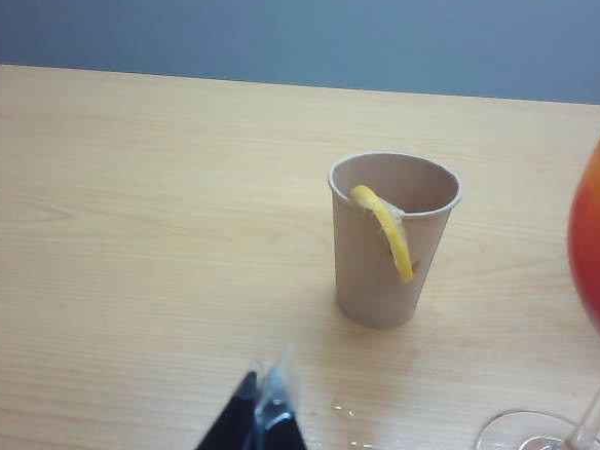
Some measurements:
**Seen from the camera, to align the gripper with the paper cup, should I move the gripper right or left?**
Right.

**Would packing the paper cup away shrink the tally of items left of the gripper in the camera's view?**
No.

